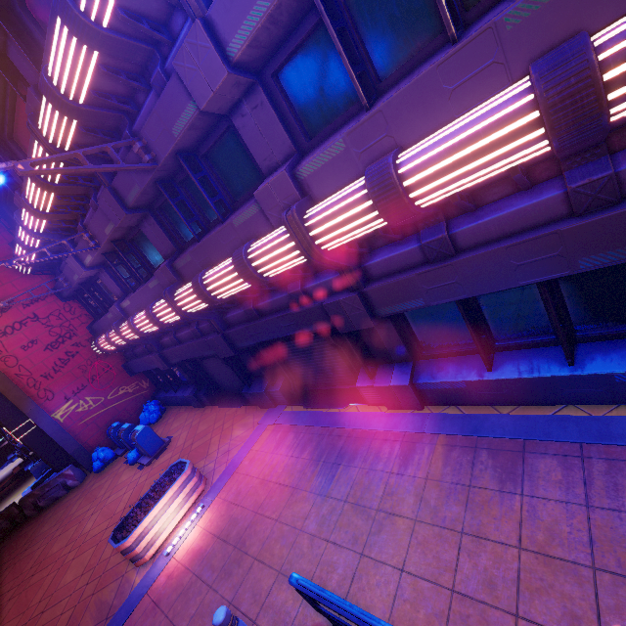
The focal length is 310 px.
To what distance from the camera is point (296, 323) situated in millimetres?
7301

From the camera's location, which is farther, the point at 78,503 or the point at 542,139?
the point at 78,503

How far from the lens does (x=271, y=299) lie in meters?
7.74

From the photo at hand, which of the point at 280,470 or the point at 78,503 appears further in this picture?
the point at 78,503

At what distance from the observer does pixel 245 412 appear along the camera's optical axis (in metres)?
11.0

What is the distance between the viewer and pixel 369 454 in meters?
6.45

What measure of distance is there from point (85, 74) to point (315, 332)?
21.3ft

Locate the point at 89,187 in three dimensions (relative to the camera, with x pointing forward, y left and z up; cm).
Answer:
(900, 643, 361)

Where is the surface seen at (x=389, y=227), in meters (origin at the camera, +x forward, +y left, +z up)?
(4.95, -1.21, 1.35)

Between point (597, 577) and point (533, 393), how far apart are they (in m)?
2.51

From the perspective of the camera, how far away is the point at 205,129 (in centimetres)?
596

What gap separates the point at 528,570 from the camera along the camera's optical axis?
3693 mm

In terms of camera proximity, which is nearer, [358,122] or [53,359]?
[358,122]

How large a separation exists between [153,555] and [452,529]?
22.7ft

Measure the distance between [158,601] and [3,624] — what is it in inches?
239

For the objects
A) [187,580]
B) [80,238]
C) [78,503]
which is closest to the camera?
[187,580]

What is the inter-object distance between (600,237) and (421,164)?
2257mm

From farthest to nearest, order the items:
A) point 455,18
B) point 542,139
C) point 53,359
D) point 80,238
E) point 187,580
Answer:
point 53,359
point 80,238
point 187,580
point 455,18
point 542,139

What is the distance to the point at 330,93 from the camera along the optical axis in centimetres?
486

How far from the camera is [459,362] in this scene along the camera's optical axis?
6.14 meters

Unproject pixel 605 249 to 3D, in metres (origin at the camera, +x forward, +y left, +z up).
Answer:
(3.70, -3.46, 0.75)

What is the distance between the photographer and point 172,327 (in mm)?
10570

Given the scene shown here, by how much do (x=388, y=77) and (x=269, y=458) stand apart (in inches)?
324
